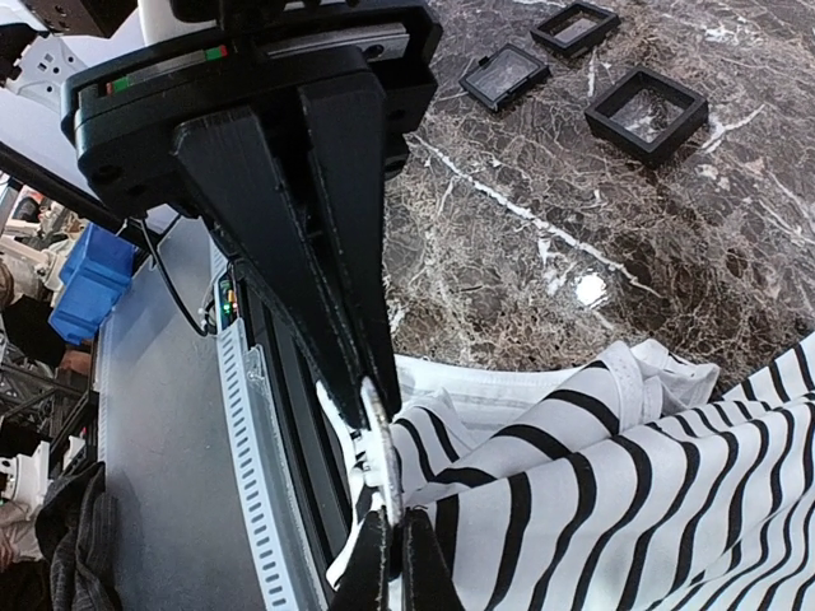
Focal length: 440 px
Tell me how much farther the gripper must advance to line up with the fabric at (624, 493). Measure in meters.

0.01 m

Which way in the onboard image, up or down, gets the tool pointing at the small black box at (650, 113)?

up

Sideways distance, fingertips to the fabric at (624, 493), in meters?

right: 0.06 m

How far is the small black box at (650, 113) displaced sideways from the gripper fingers, in meters?

right: 0.19 m

How much more forward travel do the fingers need to be level with the small black box at (650, 113), in meters?

0.24 m

